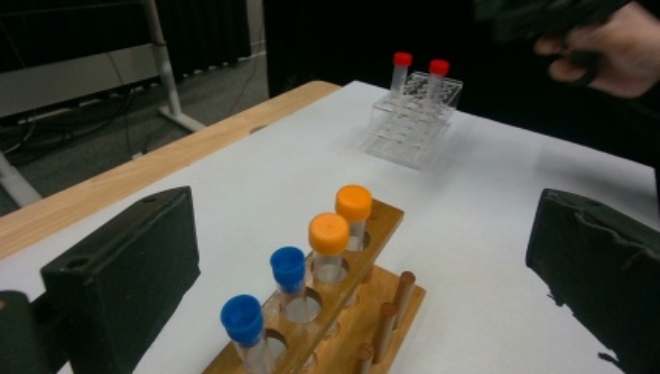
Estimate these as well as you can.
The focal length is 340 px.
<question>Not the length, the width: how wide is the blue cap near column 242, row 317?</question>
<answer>1.6 centimetres</answer>
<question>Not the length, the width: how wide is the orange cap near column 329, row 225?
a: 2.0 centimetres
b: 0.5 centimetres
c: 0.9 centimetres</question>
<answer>a</answer>
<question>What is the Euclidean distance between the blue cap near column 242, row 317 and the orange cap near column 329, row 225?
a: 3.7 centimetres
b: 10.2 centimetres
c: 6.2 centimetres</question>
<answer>c</answer>
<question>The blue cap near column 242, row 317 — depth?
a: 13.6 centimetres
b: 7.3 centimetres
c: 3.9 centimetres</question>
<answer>a</answer>
